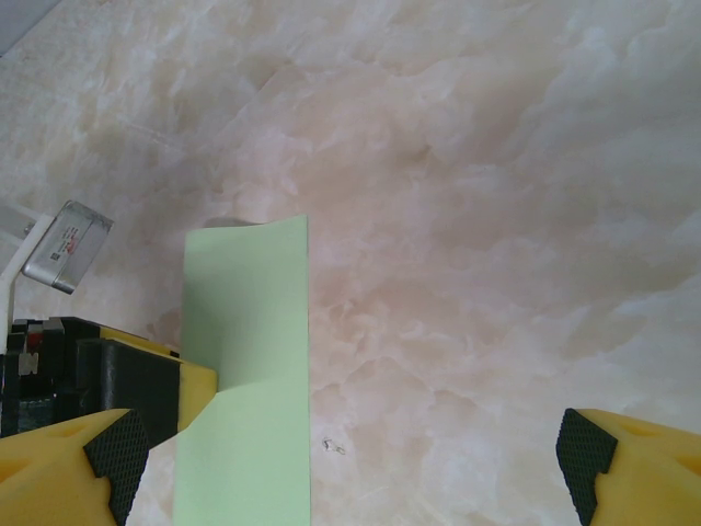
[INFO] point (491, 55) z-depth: 8 inches
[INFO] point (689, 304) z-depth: 6 inches
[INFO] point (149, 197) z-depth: 14 inches
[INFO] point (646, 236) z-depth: 6 inches
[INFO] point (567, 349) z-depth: 7 inches
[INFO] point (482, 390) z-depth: 7 inches
